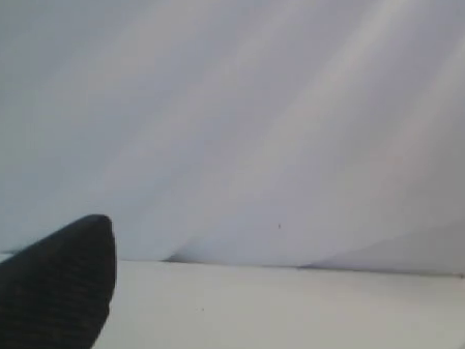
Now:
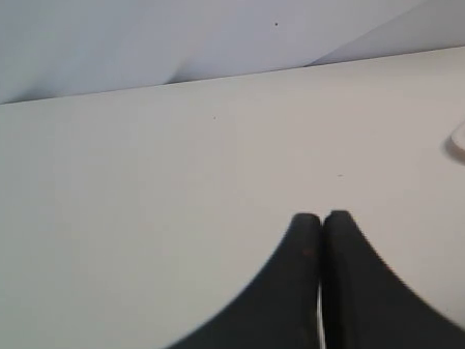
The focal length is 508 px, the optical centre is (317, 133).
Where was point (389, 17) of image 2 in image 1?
[385, 238]
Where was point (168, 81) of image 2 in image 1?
[167, 259]
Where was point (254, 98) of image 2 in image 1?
[247, 294]
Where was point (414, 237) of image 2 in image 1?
out of view
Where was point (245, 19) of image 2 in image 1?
[256, 215]
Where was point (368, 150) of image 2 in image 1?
out of view
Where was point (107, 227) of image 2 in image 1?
out of view
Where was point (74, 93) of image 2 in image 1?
hidden
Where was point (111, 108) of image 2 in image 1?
hidden
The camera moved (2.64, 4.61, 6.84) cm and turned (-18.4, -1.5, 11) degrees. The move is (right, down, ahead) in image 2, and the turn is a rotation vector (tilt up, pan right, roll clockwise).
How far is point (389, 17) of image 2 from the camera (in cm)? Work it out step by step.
Same point in image 1: (385, 238)
Lens distortion: small
With the camera's turn undone = (385, 238) rotated by (18.4, 1.5, -11) degrees = (401, 58)
Disparity in y = 58 - 17 = 41 px
Pixels from centre = 58 - 133 = -75 px
Depth = (focal length * move down - pixels from centre * move ahead) / disparity = (508 * 4.61 - (-75) * 6.84) / 41 = (2341.88 - (-513)) / 41 = 2854.88 / 41 = 69.6 cm
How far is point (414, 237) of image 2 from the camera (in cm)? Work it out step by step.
Same point in image 1: out of view, so can't triangulate
Depth by eye ≈ 40.1 cm
